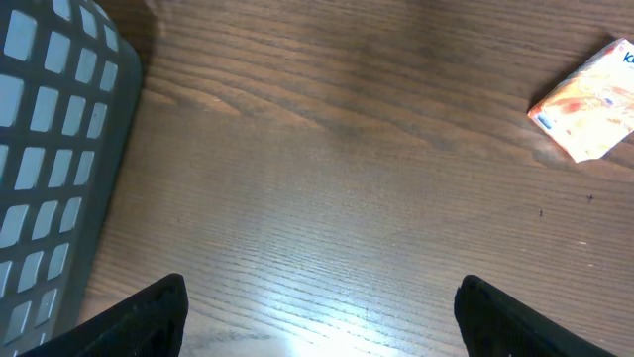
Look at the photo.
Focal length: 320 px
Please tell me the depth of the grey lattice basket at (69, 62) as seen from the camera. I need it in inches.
7.8
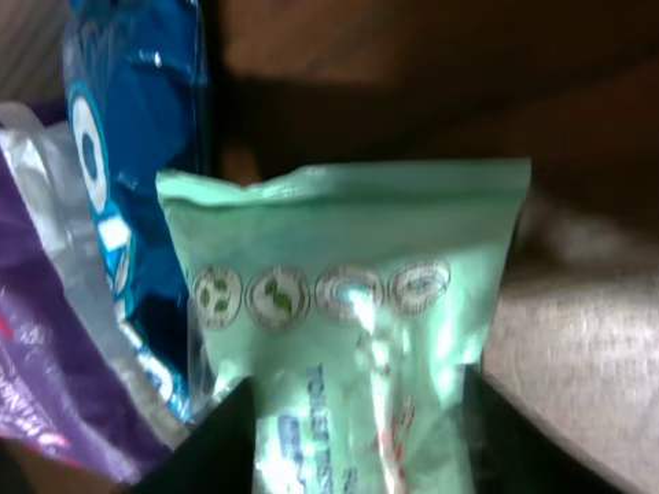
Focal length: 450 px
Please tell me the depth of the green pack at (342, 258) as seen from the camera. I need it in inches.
3.5
